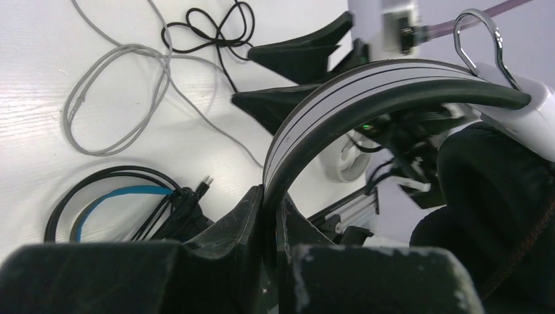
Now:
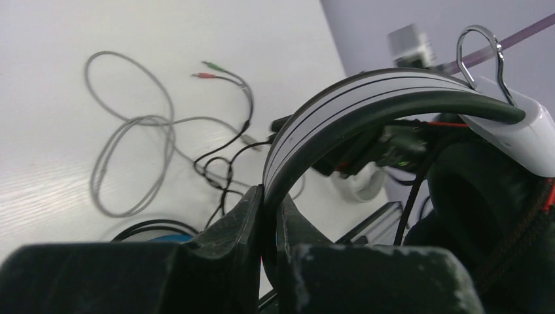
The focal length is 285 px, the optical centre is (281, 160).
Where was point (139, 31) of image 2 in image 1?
out of view
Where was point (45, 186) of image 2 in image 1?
[3, 104]
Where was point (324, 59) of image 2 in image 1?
hidden
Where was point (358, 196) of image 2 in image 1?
[341, 176]
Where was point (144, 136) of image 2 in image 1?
[136, 66]
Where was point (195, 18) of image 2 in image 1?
out of view
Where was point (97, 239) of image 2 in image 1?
[64, 177]
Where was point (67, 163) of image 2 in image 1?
[35, 81]
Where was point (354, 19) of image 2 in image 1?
out of view
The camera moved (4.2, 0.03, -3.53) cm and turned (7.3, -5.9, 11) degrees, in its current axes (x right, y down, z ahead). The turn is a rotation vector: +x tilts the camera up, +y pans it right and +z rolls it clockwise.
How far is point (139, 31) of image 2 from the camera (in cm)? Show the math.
In image 1: out of view, so can't triangulate
Depth by eye ≈ 49.0 cm
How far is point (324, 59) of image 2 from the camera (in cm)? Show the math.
In image 1: hidden, so can't triangulate
Depth by eye ≈ 78.7 cm
